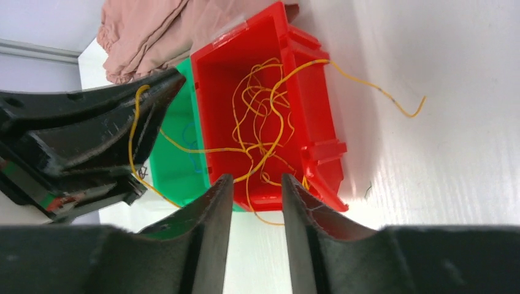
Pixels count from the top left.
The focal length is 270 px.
Operator: Can you tell me which way the gripper should slide sideways to line up with the pink cloth near (152,30)?
Robot: left
Operator: With fingertips that can travel 0.3 m in a straight line, would the gripper fail to reach the red tray near (264,39)? Write 1 for yes and 0 for no.
Robot: 0
